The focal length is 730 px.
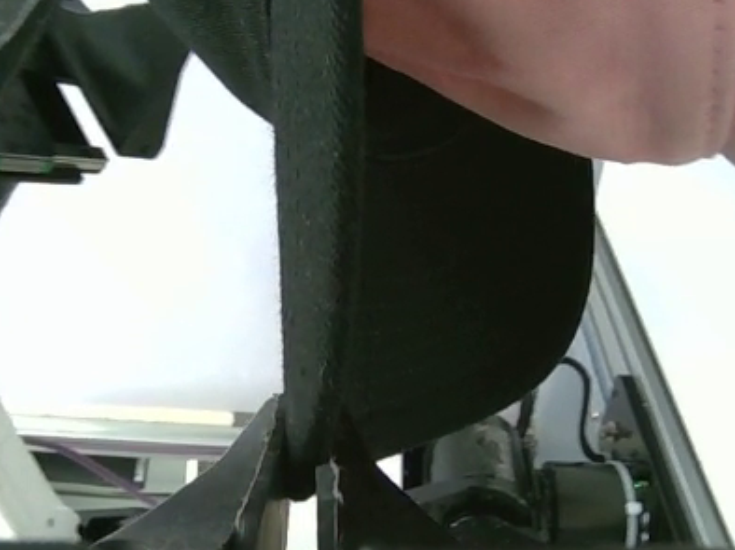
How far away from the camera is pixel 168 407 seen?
851mm

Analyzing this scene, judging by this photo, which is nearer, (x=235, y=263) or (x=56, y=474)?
(x=235, y=263)

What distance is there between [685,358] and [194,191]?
46.0 centimetres

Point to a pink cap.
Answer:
(637, 28)

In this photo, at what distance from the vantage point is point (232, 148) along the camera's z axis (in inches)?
26.38

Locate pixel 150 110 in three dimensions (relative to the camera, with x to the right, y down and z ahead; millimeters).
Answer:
(-91, -68, 309)

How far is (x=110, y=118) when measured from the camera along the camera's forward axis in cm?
31.9

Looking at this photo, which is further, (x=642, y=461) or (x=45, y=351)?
(x=45, y=351)

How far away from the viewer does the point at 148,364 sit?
2.672ft

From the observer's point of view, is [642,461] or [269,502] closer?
[269,502]

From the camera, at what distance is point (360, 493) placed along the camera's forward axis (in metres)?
0.094

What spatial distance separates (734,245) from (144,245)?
1.778ft

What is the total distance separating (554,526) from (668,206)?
206mm

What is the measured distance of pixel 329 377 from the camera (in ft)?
0.356

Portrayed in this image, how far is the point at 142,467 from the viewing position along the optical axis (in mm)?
876

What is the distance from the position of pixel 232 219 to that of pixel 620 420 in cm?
40.3

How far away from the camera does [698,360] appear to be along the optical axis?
0.399 meters

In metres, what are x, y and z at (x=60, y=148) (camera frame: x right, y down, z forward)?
(-0.131, -0.054, 0.310)
